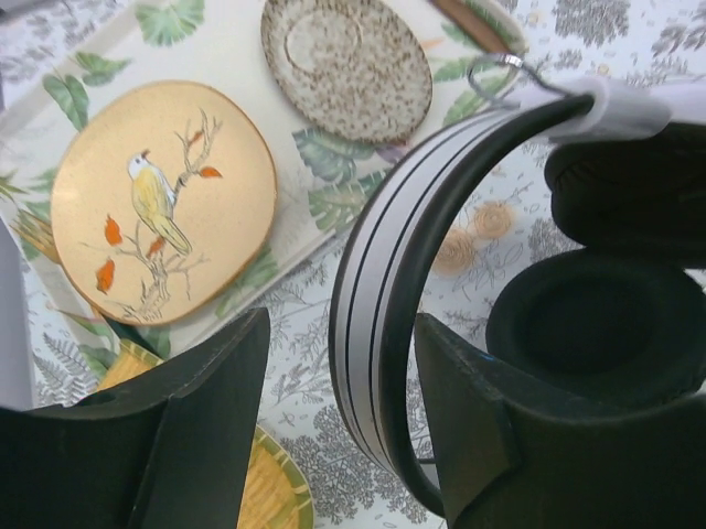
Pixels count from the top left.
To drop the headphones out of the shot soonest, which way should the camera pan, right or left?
left

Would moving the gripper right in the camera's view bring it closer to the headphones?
yes

